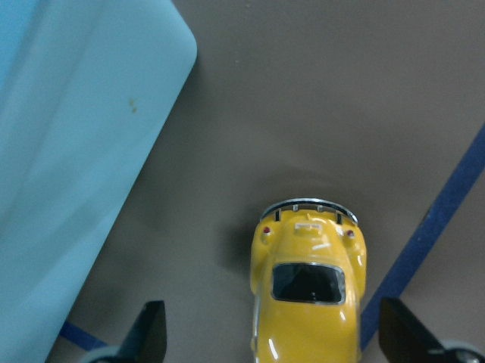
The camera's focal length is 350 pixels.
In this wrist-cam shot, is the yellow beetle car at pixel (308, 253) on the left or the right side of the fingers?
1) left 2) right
2
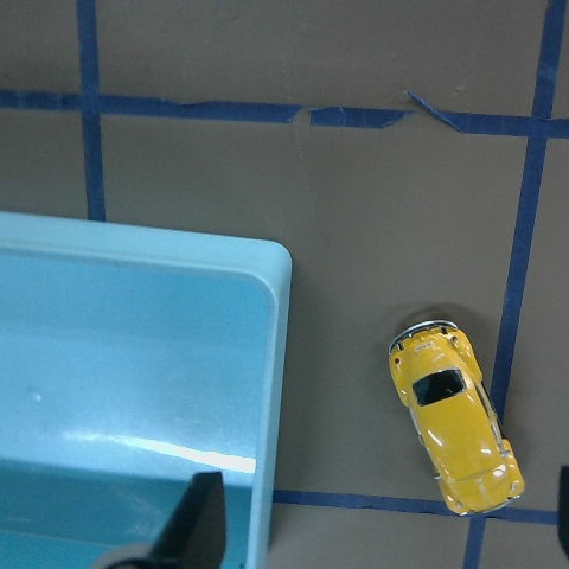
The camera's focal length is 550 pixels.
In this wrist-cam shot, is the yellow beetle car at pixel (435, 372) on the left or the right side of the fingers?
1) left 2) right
2
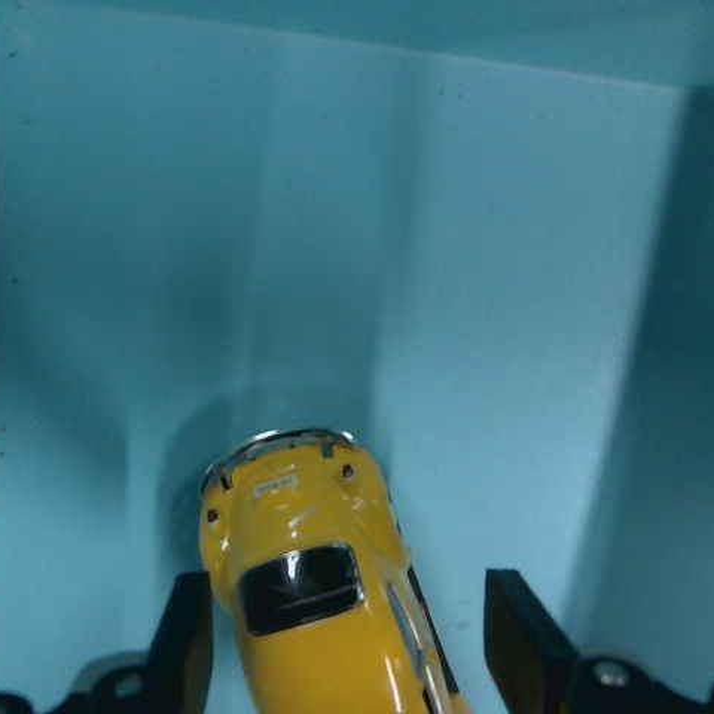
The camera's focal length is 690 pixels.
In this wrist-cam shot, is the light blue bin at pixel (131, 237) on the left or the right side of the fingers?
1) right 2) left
2
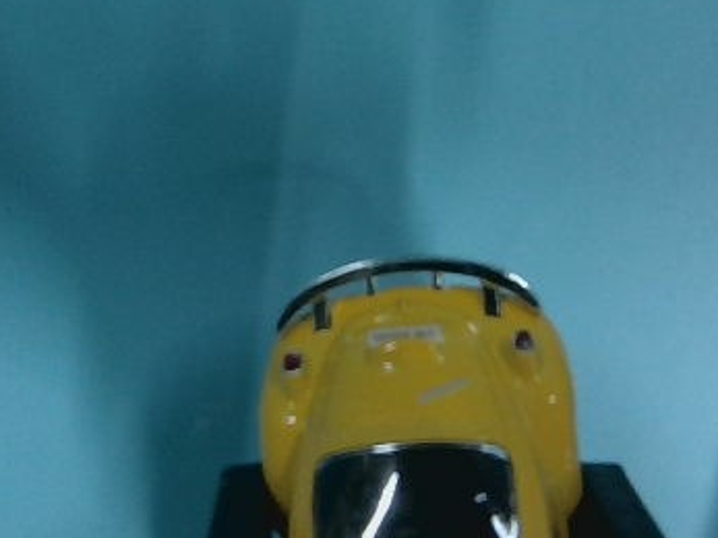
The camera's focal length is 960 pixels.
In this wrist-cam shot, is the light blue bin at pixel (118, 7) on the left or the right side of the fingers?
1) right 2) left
2
